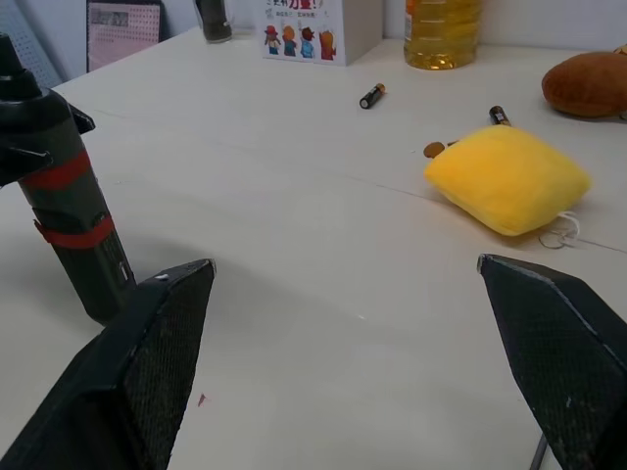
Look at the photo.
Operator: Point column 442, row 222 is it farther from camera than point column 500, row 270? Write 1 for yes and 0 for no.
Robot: 1
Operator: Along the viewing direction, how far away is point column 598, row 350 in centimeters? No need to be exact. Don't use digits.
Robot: six centimetres
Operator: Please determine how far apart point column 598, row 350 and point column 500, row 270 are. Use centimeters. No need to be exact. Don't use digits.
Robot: three centimetres
